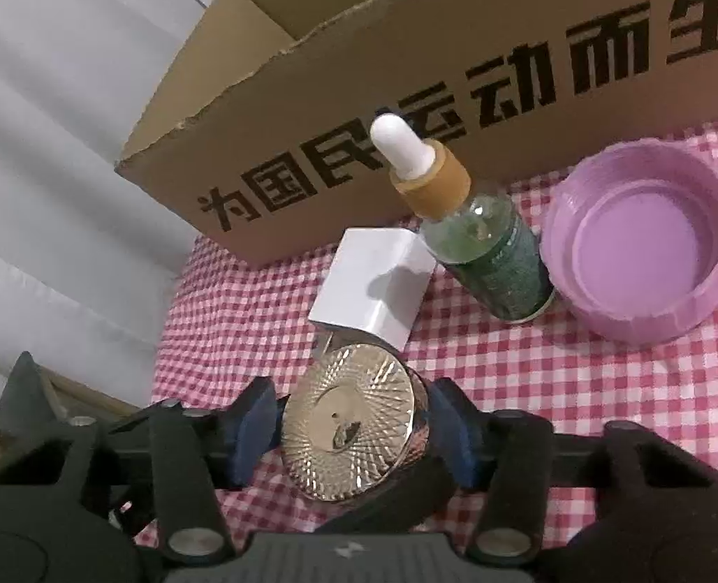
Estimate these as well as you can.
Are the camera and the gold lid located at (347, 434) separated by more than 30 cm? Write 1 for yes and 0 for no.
0
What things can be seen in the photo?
There is a cardboard box, a dropper bottle, a white block, a round purple plastic object, a shiny gold round object, a checked cloth and a black gripper.
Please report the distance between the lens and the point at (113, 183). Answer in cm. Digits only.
114.9
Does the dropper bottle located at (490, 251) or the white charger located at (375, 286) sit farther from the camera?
white charger
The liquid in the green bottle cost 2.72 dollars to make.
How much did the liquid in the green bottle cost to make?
The liquid in the green bottle cost 2.72 dollars to make.
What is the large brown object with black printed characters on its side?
Box
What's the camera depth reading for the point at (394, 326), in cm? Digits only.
21.5
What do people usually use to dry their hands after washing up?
A towel
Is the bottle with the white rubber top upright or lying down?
Upright
